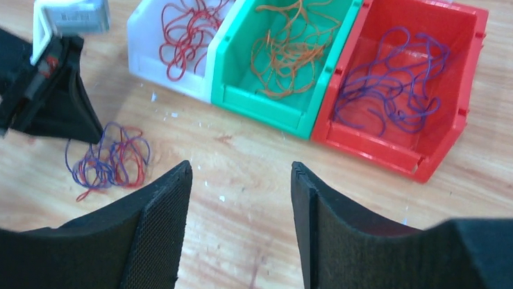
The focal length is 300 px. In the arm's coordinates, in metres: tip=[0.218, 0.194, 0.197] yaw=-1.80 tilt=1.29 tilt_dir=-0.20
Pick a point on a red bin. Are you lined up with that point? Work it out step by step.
Red bin: pixel (379, 147)
Where the gripper would land, going straight down: (270, 220)
Error right in the picture: about 0.113 m
Error up in the picture: about 0.062 m
Picture right, in the arm's axes = (cos(yaw), sin(yaw)) = (cos(-1.80), sin(-1.80)) = (-0.227, -0.974)
Picture up, in the arm's axes = (-sin(yaw), cos(yaw)) = (0.974, -0.227)
Move = error right * picture right + error up * picture up = 0.113 * (-0.227, -0.974) + 0.062 * (0.974, -0.227) = (0.035, -0.124) m
Goal = tip + move = (0.218, 0.194) + (0.035, -0.124) = (0.253, 0.070) m
Distance to move = sqrt(0.035^2 + (-0.124)^2) = 0.129 m
Lined up (within 0.02 m)? 0.129 >= 0.02, so no
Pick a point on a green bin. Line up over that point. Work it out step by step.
Green bin: pixel (261, 108)
Where the gripper would land, going straight down: (270, 220)
Error right in the picture: about -0.004 m
Error up in the picture: about 0.113 m
Picture right, in the arm's axes = (cos(yaw), sin(yaw)) = (cos(-1.80), sin(-1.80)) = (-0.227, -0.974)
Picture up, in the arm's axes = (-sin(yaw), cos(yaw)) = (0.974, -0.227)
Move = error right * picture right + error up * picture up = -0.004 * (-0.227, -0.974) + 0.113 * (0.974, -0.227) = (0.111, -0.022) m
Goal = tip + move = (0.218, 0.194) + (0.111, -0.022) = (0.329, 0.172) m
Distance to move = sqrt(0.111^2 + (-0.022)^2) = 0.113 m
Already lined up (within 0.02 m)? 0.113 >= 0.02, so no
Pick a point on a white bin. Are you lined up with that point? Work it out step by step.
White bin: pixel (166, 82)
Where the gripper would land, going straight down: (270, 220)
Error right in the picture: about -0.119 m
Error up in the picture: about 0.158 m
Picture right, in the arm's axes = (cos(yaw), sin(yaw)) = (cos(-1.80), sin(-1.80)) = (-0.227, -0.974)
Picture up, in the arm's axes = (-sin(yaw), cos(yaw)) = (0.974, -0.227)
Move = error right * picture right + error up * picture up = -0.119 * (-0.227, -0.974) + 0.158 * (0.974, -0.227) = (0.181, 0.080) m
Goal = tip + move = (0.218, 0.194) + (0.181, 0.080) = (0.399, 0.274) m
Distance to move = sqrt(0.181^2 + 0.080^2) = 0.198 m
Lined up (within 0.02 m)? 0.198 >= 0.02, so no
